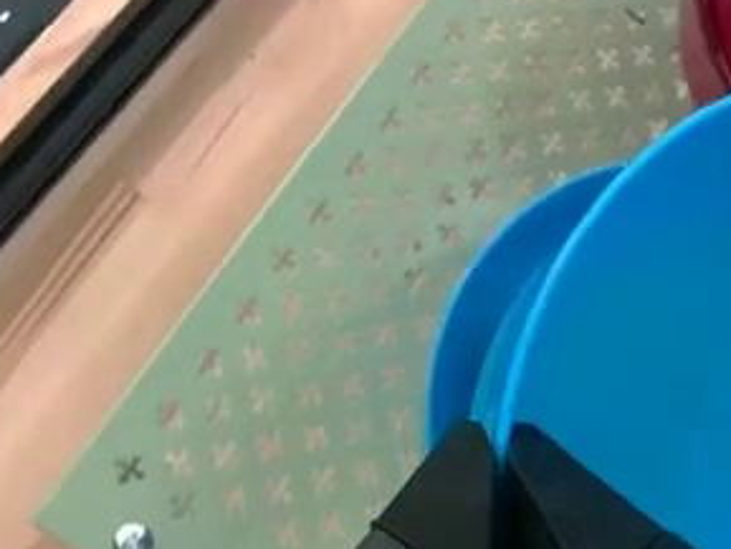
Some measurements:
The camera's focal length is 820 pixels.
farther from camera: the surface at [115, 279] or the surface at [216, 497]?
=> the surface at [115, 279]
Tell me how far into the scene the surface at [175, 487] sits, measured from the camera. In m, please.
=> 0.201 m
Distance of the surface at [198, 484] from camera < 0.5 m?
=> yes
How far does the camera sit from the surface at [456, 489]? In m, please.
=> 0.082 m
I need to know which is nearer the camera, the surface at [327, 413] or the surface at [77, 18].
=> the surface at [327, 413]
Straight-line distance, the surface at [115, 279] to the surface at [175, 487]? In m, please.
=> 0.141 m
